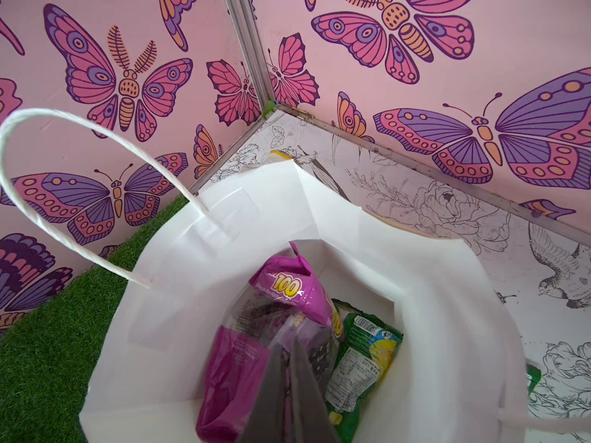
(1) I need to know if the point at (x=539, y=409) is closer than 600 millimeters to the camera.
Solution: yes
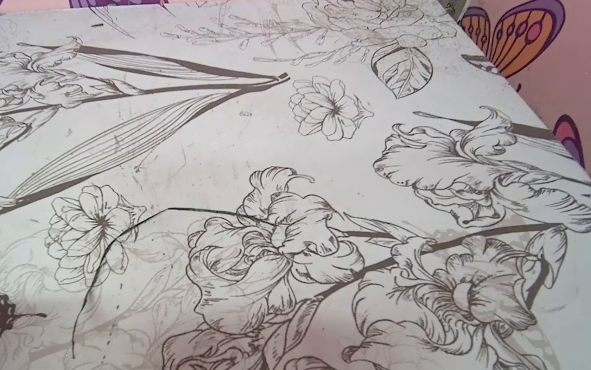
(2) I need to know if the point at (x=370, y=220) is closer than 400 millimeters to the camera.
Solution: yes
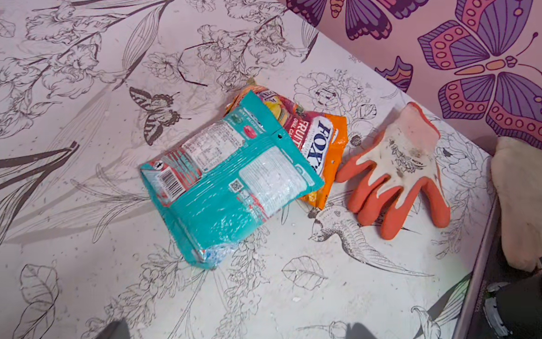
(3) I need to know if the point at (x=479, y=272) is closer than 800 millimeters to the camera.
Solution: yes
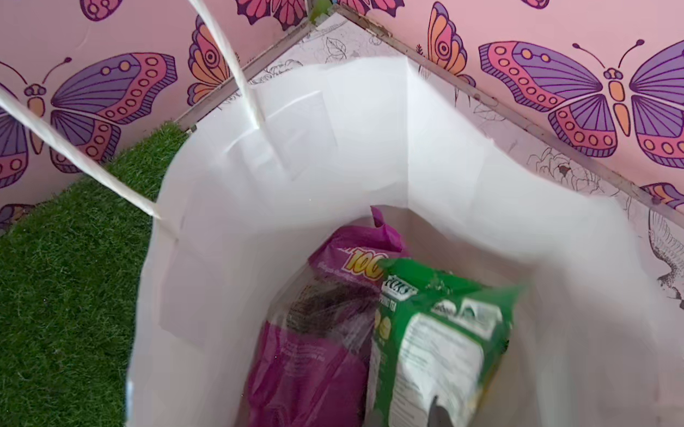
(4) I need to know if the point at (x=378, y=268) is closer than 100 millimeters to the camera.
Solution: no
